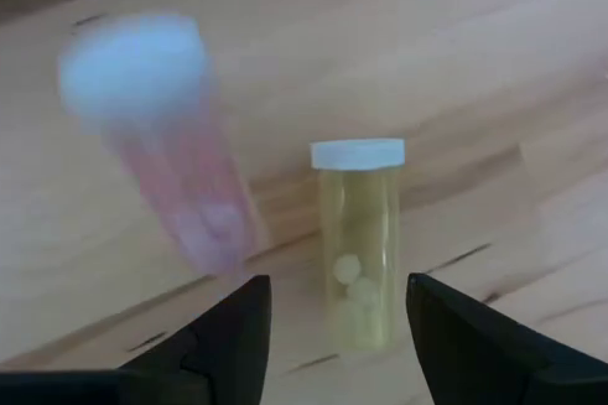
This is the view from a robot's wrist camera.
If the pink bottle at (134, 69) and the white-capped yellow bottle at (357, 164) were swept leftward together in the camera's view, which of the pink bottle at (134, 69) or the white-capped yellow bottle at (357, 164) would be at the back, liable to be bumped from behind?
the white-capped yellow bottle

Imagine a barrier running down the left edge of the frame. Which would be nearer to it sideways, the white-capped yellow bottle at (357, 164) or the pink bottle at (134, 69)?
the pink bottle

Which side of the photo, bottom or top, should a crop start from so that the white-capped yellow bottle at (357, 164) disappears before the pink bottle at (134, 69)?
bottom

